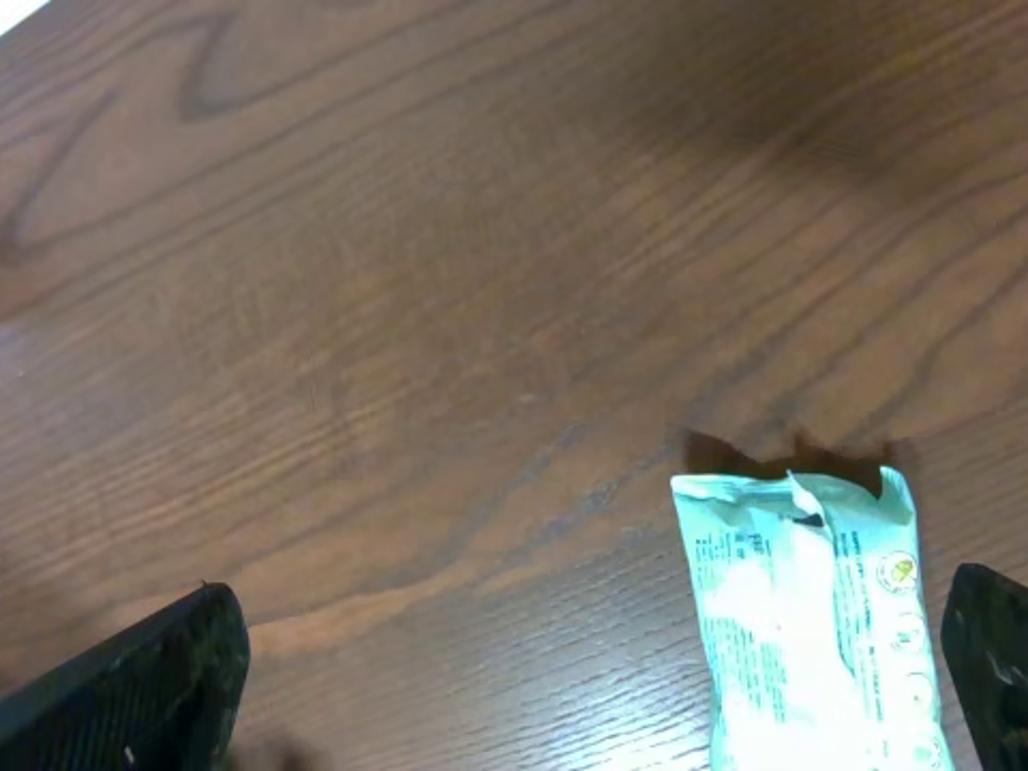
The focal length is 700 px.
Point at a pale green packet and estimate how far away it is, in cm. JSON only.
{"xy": [802, 547], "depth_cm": 21.8}
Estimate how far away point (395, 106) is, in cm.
29.2
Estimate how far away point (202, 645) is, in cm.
8.6
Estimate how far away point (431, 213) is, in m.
0.286
